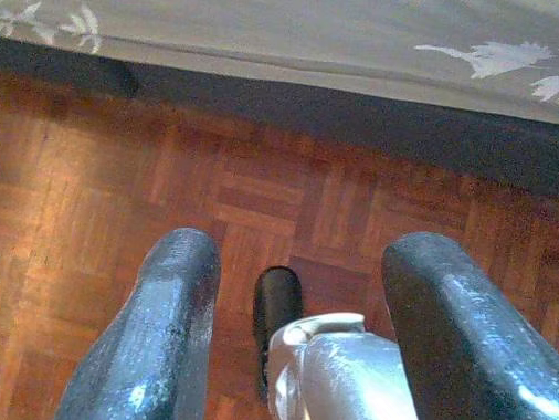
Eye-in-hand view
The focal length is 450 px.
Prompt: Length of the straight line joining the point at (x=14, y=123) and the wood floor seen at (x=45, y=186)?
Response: My estimate is 0.108 meters.

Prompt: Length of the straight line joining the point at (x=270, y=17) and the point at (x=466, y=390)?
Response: My estimate is 0.321 meters.

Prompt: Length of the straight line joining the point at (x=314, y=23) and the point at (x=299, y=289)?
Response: My estimate is 0.416 meters.

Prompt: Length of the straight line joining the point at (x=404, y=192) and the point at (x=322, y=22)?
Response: My estimate is 0.407 meters.

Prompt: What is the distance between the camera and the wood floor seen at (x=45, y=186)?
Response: Roughly 0.662 meters.

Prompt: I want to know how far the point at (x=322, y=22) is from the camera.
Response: It's about 0.331 meters away.

